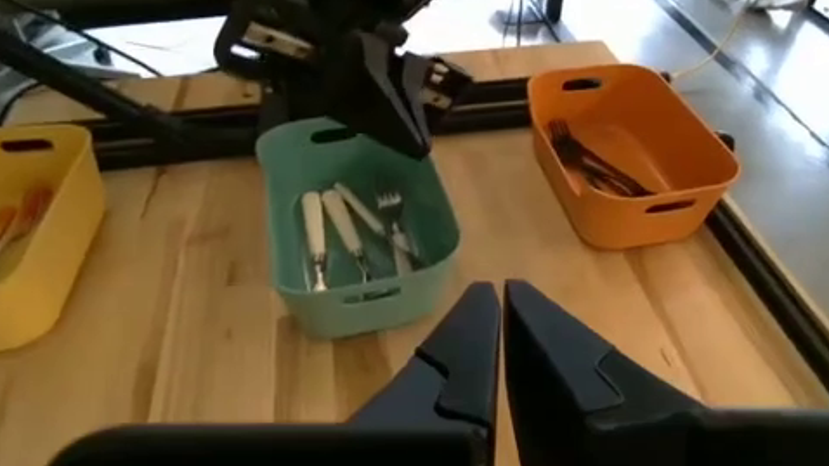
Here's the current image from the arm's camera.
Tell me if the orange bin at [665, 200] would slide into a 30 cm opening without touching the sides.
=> Yes
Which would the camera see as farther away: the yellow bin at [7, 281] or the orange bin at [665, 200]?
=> The orange bin
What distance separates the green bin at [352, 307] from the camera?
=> 40.6 cm
